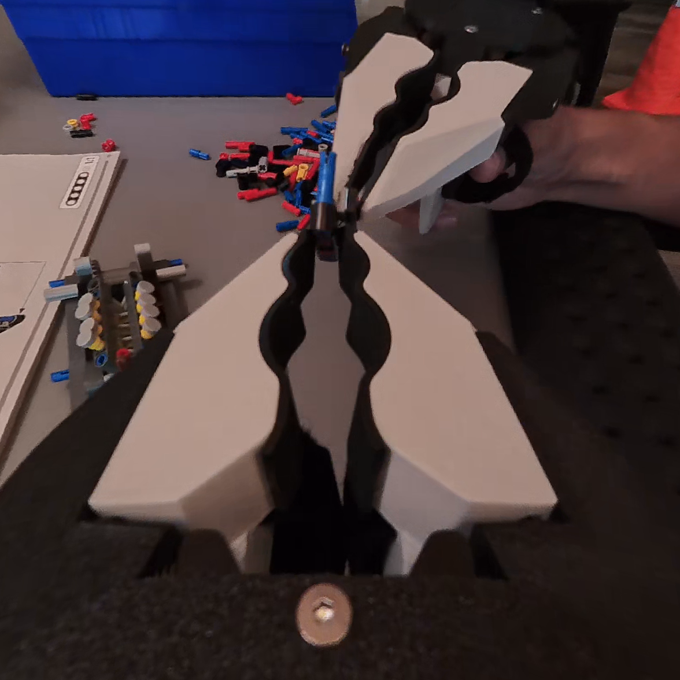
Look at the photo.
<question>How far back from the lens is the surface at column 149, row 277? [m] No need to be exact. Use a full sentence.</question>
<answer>Relative to the camera, the surface at column 149, row 277 sits at a depth of 0.25 meters.</answer>
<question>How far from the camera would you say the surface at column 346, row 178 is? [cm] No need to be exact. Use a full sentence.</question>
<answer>The z-distance from the camera to the surface at column 346, row 178 is 14 centimeters.</answer>
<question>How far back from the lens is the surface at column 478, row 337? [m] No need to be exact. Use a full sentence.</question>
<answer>The surface at column 478, row 337 is at a depth of 0.10 meters.</answer>
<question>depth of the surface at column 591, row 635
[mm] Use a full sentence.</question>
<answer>The surface at column 591, row 635 is at a depth of 53 millimeters.</answer>
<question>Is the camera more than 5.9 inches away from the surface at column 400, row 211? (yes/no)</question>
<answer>yes</answer>
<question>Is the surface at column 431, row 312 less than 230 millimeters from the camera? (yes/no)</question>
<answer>yes</answer>
